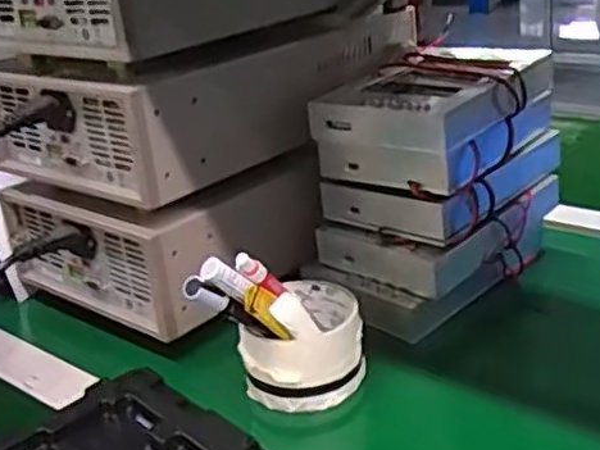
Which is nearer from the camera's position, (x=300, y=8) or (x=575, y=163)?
(x=300, y=8)

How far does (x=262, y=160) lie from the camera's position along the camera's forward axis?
643 mm

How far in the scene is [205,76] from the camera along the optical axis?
0.580 m

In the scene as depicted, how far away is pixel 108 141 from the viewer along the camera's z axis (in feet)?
1.929

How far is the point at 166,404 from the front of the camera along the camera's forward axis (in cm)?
50.5

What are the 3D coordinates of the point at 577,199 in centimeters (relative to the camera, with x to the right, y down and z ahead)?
(35.4, -3.3, 100.5)

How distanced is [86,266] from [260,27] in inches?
9.26

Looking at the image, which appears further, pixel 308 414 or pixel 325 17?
pixel 325 17

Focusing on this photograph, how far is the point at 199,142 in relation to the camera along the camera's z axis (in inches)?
23.08

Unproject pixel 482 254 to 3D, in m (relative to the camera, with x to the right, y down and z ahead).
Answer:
(0.145, 0.023, 0.632)

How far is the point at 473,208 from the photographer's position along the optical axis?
60.1cm

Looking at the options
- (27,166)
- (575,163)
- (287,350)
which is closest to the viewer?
(287,350)

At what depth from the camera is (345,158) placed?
62.1cm

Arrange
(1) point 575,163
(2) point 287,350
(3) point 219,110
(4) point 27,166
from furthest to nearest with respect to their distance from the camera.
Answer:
1. (1) point 575,163
2. (4) point 27,166
3. (3) point 219,110
4. (2) point 287,350

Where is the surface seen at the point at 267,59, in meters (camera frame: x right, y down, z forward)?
(-0.026, -0.130, 0.622)

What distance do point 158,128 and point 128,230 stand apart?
8.5 cm

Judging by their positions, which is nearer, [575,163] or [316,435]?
[316,435]

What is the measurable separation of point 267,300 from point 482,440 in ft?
0.856

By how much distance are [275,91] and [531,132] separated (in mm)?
228

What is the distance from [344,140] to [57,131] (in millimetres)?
219

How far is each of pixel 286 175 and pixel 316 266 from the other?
80 mm

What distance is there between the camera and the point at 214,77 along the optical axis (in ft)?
1.926

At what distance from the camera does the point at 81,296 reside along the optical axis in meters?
0.680
